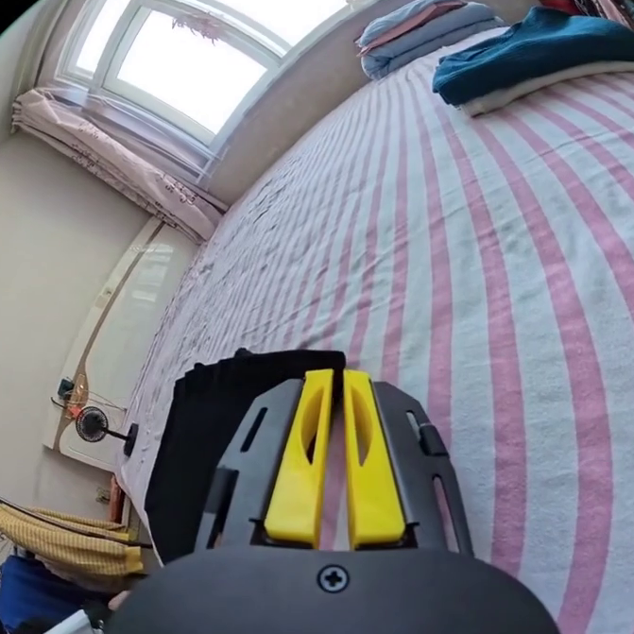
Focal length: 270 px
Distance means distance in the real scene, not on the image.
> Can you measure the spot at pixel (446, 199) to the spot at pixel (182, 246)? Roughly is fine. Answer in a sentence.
As the crow flies, the spot at pixel (446, 199) to the spot at pixel (182, 246) is 333 cm.
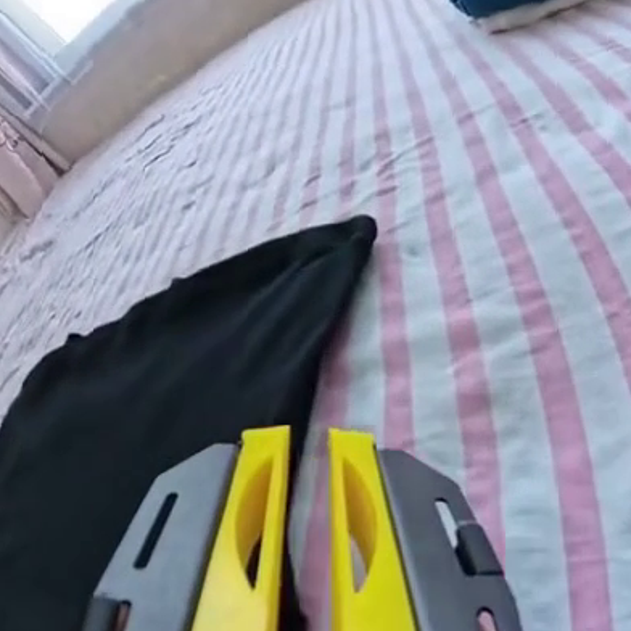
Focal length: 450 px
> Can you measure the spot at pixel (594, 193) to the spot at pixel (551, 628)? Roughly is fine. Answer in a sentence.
As the crow flies, the spot at pixel (594, 193) to the spot at pixel (551, 628) is 30 cm.
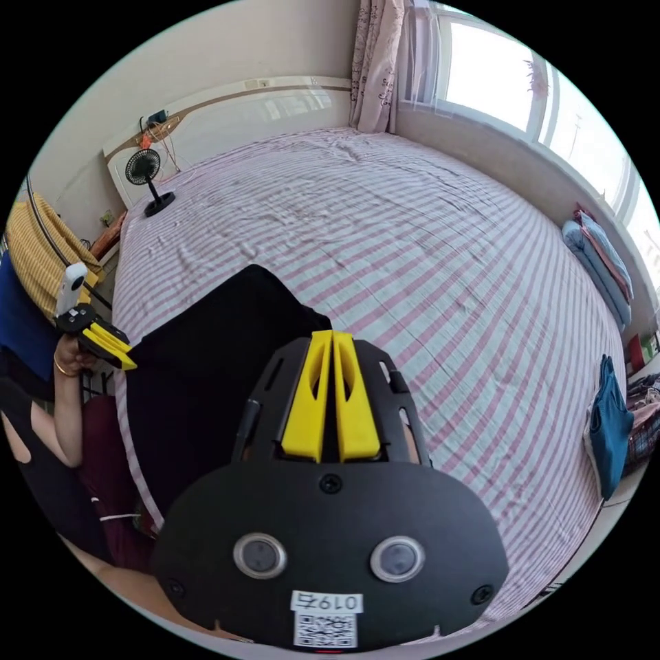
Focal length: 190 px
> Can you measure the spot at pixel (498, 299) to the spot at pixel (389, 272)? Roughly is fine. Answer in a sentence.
As the crow flies, the spot at pixel (498, 299) to the spot at pixel (389, 272) is 32 cm.
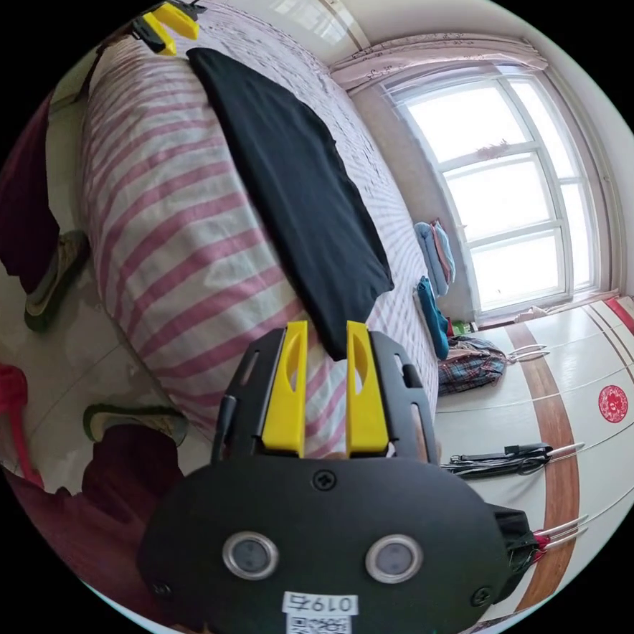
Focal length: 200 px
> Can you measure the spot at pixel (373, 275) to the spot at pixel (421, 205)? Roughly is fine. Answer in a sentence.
As the crow flies, the spot at pixel (373, 275) to the spot at pixel (421, 205) is 256 cm.
